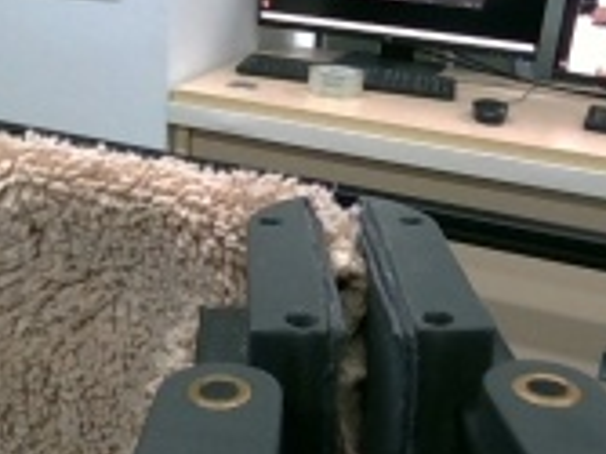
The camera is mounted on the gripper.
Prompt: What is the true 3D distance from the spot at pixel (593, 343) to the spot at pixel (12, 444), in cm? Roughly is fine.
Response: Best guess: 134 centimeters.

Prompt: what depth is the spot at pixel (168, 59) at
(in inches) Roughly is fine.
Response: Looks like 55 inches.

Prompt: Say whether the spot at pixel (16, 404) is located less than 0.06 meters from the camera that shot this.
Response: No

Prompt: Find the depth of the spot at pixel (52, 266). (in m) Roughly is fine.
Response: Depth: 0.15 meters.

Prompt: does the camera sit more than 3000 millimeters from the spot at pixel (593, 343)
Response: No

